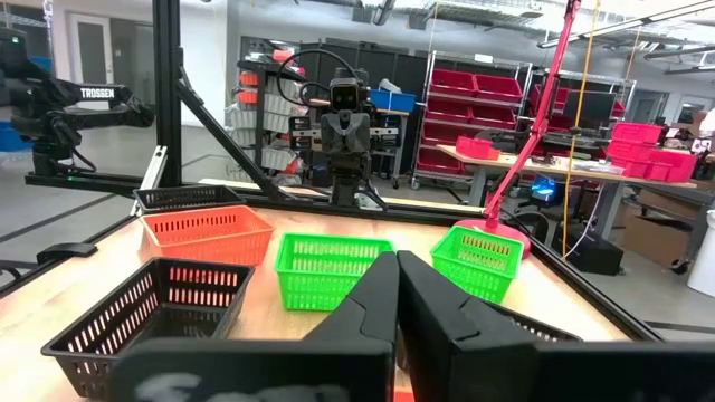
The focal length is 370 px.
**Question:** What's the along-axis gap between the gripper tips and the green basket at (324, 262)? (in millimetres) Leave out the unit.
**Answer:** 339

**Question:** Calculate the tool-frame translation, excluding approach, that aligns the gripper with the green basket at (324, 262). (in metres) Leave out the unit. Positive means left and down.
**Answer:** 0.056, 0.193

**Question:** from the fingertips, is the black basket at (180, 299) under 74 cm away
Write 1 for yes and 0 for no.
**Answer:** 1

